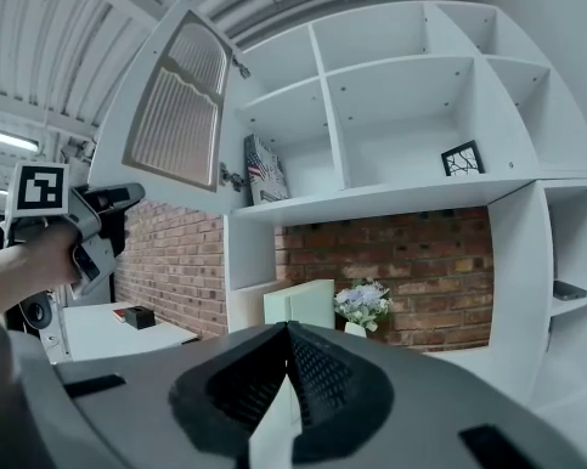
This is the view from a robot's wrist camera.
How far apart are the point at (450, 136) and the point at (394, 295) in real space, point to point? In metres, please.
roughly 0.535 metres

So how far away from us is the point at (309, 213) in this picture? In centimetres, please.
roughly 45.0 centimetres

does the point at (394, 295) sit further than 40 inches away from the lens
no

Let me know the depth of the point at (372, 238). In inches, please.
roughly 22.4 inches

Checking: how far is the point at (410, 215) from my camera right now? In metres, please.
roughly 0.526 metres

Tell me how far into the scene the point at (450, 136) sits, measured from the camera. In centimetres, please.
roughly 42.9 centimetres

